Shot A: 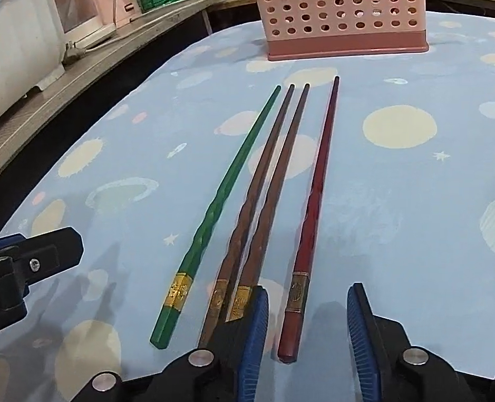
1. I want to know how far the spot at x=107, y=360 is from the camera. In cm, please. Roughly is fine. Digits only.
14
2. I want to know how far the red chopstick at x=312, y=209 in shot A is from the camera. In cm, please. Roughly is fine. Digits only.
17
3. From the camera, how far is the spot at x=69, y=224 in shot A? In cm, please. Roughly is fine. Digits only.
24
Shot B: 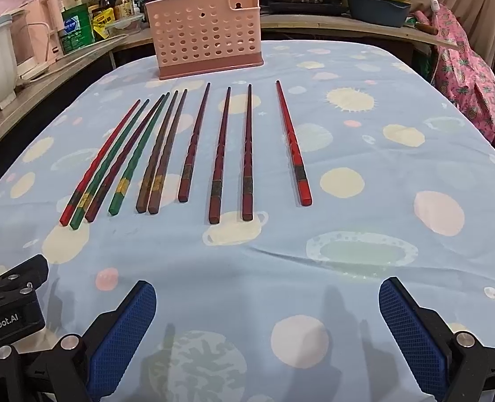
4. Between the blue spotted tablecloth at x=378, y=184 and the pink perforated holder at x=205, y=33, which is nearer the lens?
blue spotted tablecloth
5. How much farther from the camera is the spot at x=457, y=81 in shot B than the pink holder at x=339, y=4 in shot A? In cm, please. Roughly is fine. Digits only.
41
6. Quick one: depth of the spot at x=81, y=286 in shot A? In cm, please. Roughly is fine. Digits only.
19
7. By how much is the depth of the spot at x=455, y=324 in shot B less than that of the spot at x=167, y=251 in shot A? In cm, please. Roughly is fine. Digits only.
7
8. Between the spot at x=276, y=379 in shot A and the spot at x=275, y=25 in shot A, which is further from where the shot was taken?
spot at x=275, y=25 in shot A
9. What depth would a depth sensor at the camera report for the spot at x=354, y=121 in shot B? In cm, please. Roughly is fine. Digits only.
27
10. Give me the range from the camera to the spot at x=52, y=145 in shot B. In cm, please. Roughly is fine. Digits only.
33
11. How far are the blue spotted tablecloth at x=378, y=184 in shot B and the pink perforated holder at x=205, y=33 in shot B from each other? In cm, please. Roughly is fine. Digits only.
36
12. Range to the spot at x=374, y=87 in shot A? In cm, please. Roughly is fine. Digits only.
25
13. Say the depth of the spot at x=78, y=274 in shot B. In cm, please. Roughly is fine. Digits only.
17
